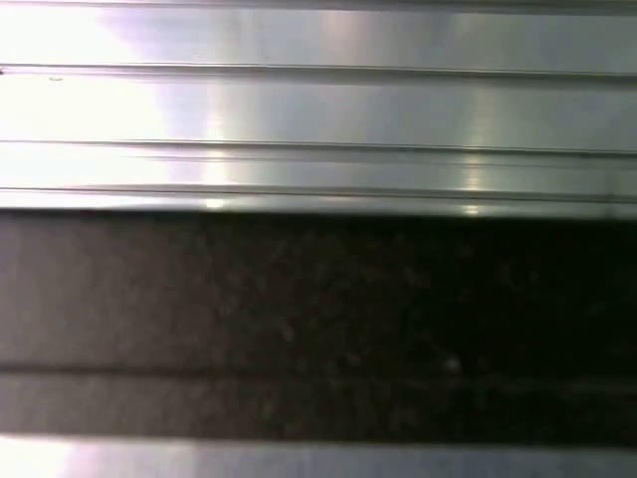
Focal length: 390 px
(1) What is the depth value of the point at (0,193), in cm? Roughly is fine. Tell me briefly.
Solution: Depth: 20 cm.
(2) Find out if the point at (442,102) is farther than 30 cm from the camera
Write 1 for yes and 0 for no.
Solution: 0
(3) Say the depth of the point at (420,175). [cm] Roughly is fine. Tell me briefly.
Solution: Around 20 cm.
